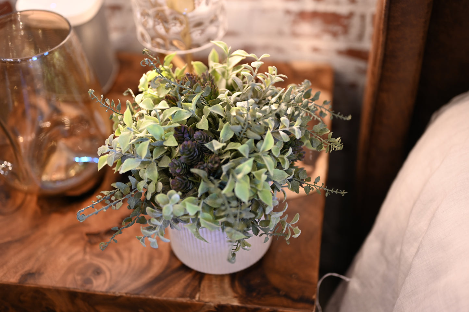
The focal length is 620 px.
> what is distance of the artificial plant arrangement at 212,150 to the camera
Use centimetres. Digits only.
59.5
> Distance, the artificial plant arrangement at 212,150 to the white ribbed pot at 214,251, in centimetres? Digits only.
13.7
